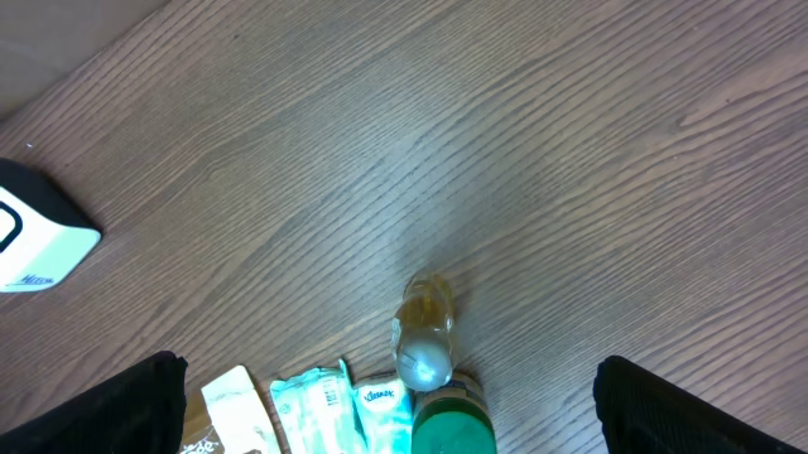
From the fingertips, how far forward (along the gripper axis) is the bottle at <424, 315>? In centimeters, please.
I'd say 13.8 cm.
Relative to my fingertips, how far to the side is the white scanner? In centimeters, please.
It comes to 32.3 cm to the left.
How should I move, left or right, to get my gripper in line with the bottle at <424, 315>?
It's right for the bottle at <424, 315>.
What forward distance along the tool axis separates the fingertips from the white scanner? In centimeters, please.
Close to 25.8 cm.
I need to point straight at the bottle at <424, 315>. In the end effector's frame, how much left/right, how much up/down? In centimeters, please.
Go 1.4 cm to the right and 8.7 cm down.
